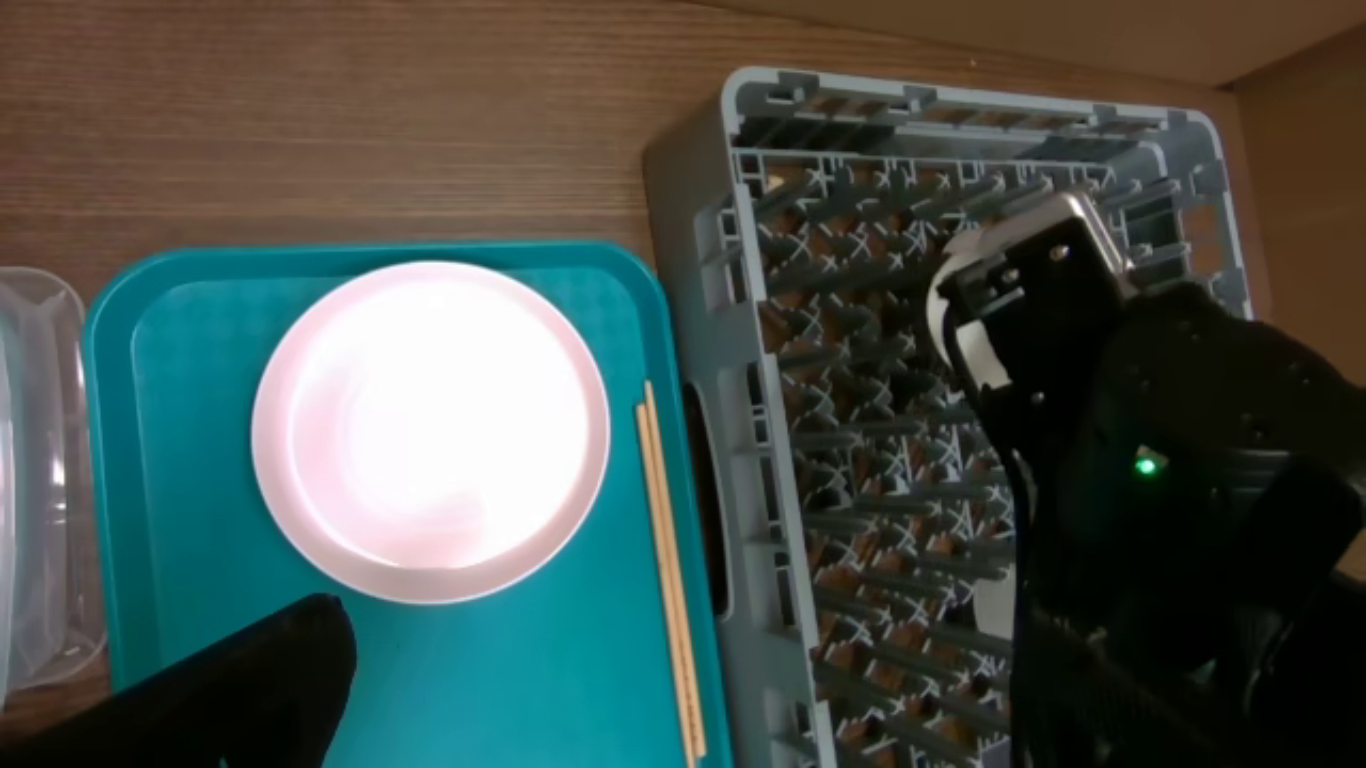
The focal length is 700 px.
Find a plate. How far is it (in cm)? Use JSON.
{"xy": [430, 429], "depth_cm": 39.1}
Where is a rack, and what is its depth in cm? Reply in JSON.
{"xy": [854, 257], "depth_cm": 51.2}
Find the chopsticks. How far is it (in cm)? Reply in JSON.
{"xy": [666, 577], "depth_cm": 43.9}
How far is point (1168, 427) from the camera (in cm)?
17.4
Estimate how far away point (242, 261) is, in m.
0.357
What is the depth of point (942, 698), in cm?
50.1
